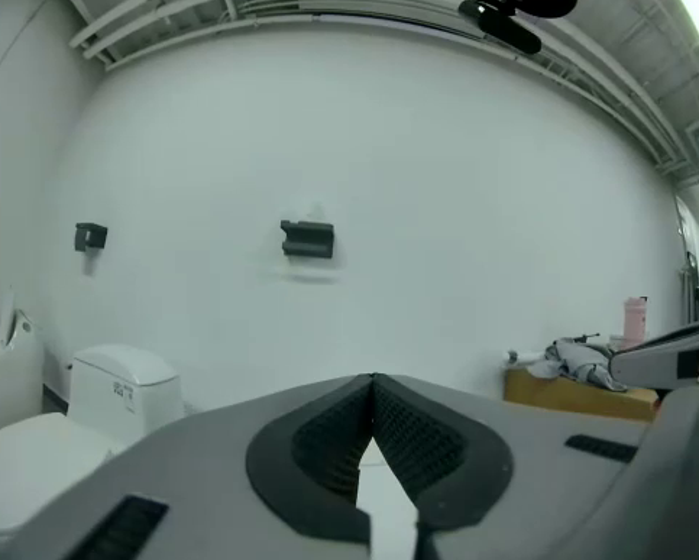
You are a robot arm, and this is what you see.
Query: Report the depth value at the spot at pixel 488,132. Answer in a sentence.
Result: The spot at pixel 488,132 appears at a camera distance of 83.8 centimetres.
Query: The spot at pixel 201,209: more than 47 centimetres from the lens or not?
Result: Yes
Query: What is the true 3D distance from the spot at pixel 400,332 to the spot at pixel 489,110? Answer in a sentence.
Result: A straight line from the spot at pixel 400,332 to the spot at pixel 489,110 would be 126.0 centimetres long.
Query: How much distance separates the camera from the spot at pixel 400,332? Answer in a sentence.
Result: From the lens, the spot at pixel 400,332 is about 74.8 centimetres away.
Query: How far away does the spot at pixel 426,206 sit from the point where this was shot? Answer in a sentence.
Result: Looking through the camera, the spot at pixel 426,206 is about 79.0 centimetres away.
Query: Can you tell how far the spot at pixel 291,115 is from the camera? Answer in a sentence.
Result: The distance between the lens and the spot at pixel 291,115 is 82.1 centimetres.
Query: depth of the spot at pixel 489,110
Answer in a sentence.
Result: In camera coordinates, the spot at pixel 489,110 has a depth of 85.5 centimetres.
